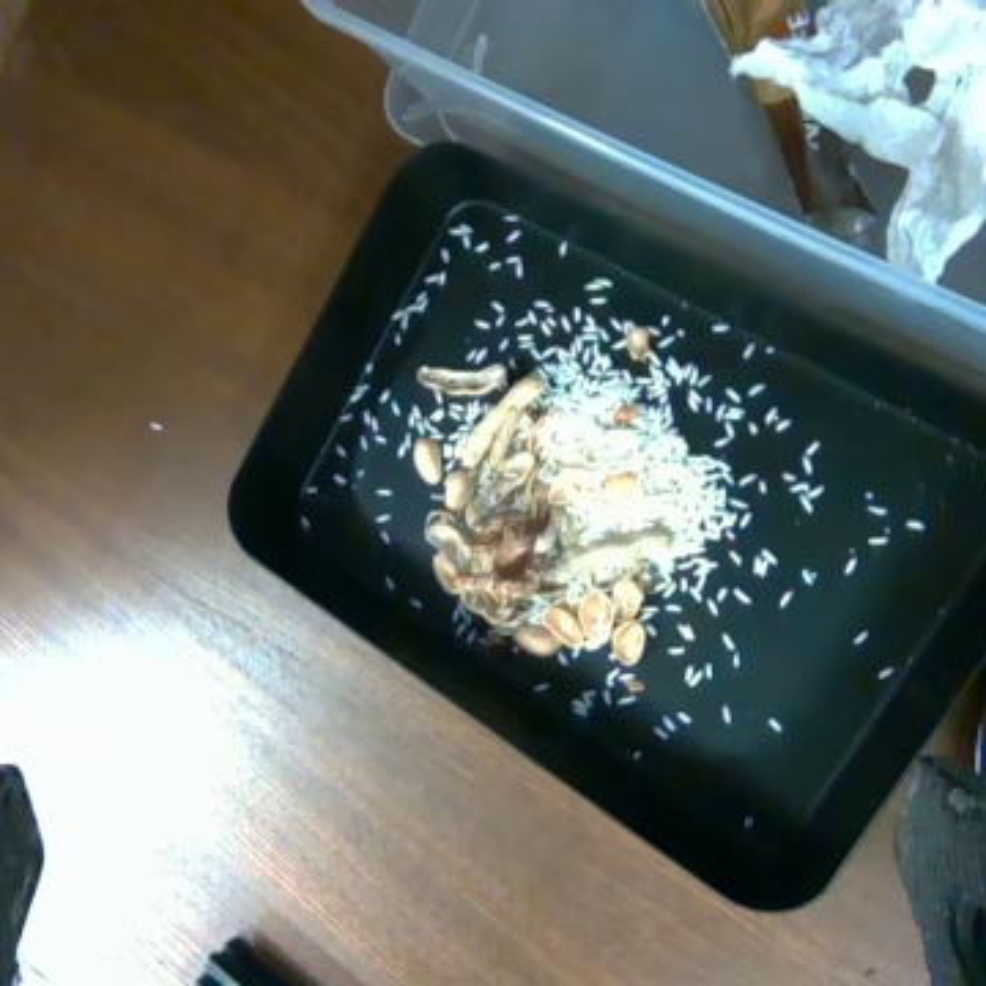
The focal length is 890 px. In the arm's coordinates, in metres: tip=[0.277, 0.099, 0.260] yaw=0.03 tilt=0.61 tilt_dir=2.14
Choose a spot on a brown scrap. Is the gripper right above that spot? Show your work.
Brown scrap: pixel (787, 127)
Going straight down, the gripper lands at: (704, 619)
Offset right in the picture ~ 0.032 m
Offset up in the picture ~ 0.178 m
Picture right, in the arm's axes = (cos(yaw), sin(yaw)) = (cos(0.03), sin(0.03)) = (1.000, 0.030)
Picture up, in the arm's axes = (-sin(yaw), cos(yaw)) = (-0.030, 1.000)
Move = offset right * picture right + offset up * picture up = 0.032 * (1.000, 0.030) + 0.178 * (-0.030, 1.000) = (0.027, 0.179) m
Target = tip + move = (0.277, 0.099) + (0.027, 0.179) = (0.304, 0.278) m
Distance to move = sqrt(0.027**2 + 0.179**2) = 0.181 m
Lined up (within 0.02 m)? 0.181 >= 0.02, so no
